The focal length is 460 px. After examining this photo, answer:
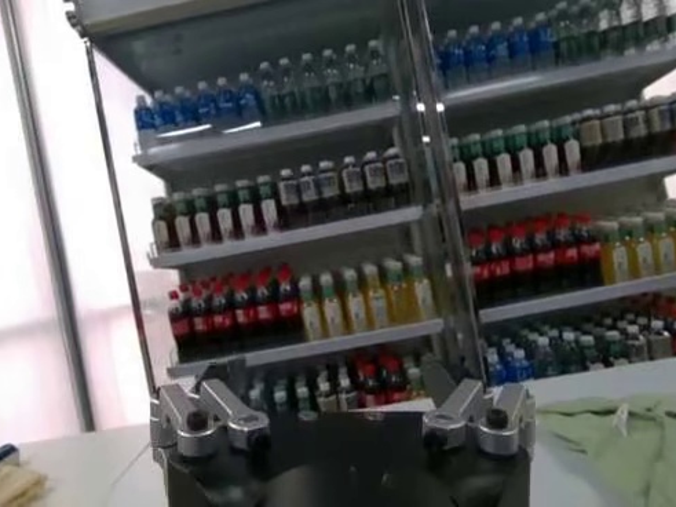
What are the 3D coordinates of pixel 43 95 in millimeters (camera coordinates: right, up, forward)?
(-1410, 754, 2069)

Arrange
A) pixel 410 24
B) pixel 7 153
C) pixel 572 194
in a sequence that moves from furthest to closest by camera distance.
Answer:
1. pixel 7 153
2. pixel 572 194
3. pixel 410 24

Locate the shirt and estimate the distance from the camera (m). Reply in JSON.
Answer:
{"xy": [662, 433], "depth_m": 0.449}

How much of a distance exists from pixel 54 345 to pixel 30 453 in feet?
5.479

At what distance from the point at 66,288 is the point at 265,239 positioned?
4.206 ft

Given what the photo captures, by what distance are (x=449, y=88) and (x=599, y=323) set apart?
3.102 ft

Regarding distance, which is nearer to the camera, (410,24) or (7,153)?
(410,24)

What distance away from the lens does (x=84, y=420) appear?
2.079 metres

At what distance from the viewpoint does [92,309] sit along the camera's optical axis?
2114 mm

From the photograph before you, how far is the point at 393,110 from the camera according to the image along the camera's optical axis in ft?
4.980

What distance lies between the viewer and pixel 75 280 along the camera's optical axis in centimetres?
210.6

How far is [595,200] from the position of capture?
180.5cm

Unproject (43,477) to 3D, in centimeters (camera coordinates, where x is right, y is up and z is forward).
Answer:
(-36.8, -27.9, 53.2)

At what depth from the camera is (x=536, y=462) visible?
448mm

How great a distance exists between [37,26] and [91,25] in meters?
1.095

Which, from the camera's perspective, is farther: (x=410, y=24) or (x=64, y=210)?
(x=64, y=210)

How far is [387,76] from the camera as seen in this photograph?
152.7 cm

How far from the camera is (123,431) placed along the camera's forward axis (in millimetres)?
693
